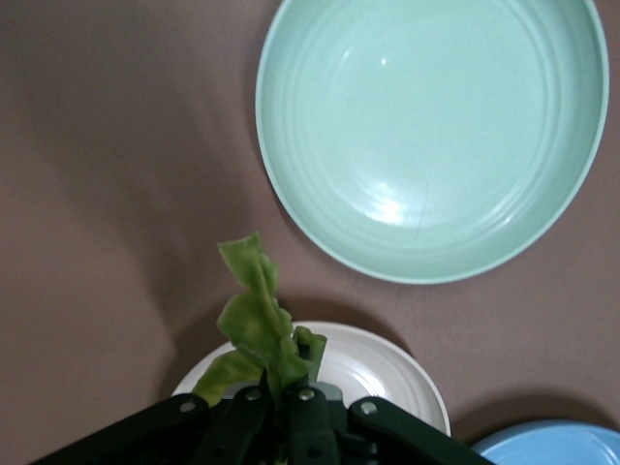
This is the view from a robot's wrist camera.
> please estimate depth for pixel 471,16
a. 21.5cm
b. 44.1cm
a
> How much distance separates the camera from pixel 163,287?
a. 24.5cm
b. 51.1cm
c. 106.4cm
a
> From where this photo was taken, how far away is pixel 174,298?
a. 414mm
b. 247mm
b
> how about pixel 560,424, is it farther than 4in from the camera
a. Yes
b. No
a
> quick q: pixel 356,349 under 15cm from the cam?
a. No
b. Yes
a
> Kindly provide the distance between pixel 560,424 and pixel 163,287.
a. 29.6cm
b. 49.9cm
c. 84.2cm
a
